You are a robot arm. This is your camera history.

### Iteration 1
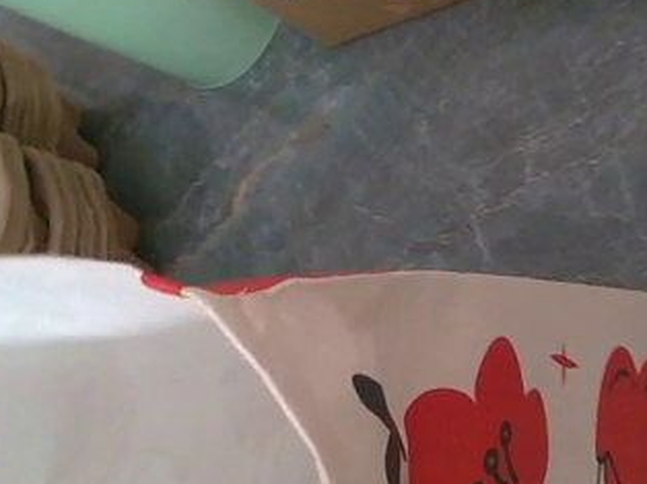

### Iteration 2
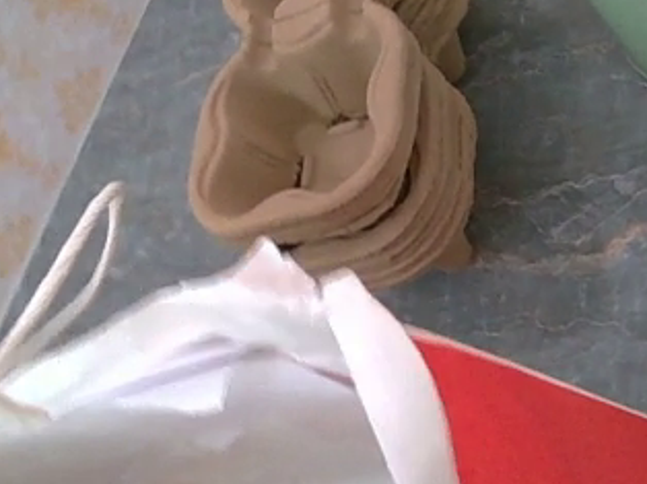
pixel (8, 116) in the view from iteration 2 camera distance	0.709 metres
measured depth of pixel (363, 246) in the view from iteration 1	0.408 metres
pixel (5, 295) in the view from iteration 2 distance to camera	0.753 metres
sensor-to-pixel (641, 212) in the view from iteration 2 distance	0.346 metres
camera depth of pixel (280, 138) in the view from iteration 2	0.386 metres
